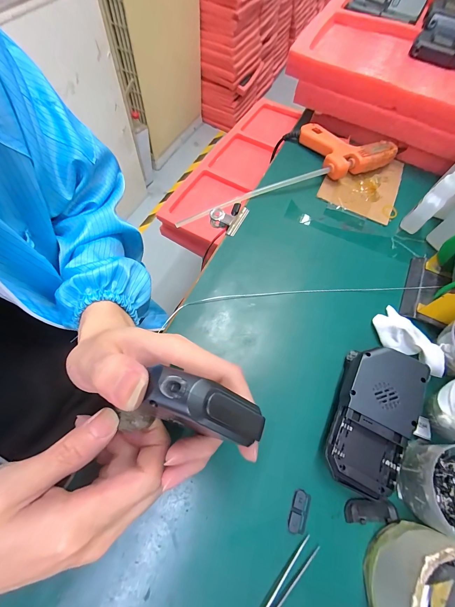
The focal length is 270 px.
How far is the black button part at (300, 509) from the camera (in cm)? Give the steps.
Endpoints: (303, 490), (294, 534)
True span ≈ 3.7 cm
Apparent span = √((303 − 294)² + (534 − 490)²) = 45 px
Distance from the camera = focal length × true span / apparent span = 270 × 3.7 / 45 = 22.2 cm
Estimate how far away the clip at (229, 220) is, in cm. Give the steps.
Endpoints: (210, 211), (239, 227)
True span ≈ 4.4 cm
Apparent span = √((239 − 210)² + (227 − 211)²) = 33 px
Distance from the camera = focal length × true span / apparent span = 270 × 4.4 / 33 = 36.0 cm
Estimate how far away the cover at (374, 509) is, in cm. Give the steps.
Endpoints: (344, 511), (396, 511)
True span ≈ 4.4 cm
Apparent span = 396 − 344 = 52 px
Distance from the camera = focal length × true span / apparent span = 270 × 4.4 / 52 = 22.8 cm
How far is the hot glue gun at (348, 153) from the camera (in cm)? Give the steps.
Endpoints: (299, 135), (394, 158)
True span ≈ 14.8 cm
Apparent span = √((394 − 299)² + (158 − 135)²) = 98 px
Distance from the camera = focal length × true span / apparent span = 270 × 14.8 / 98 = 40.8 cm
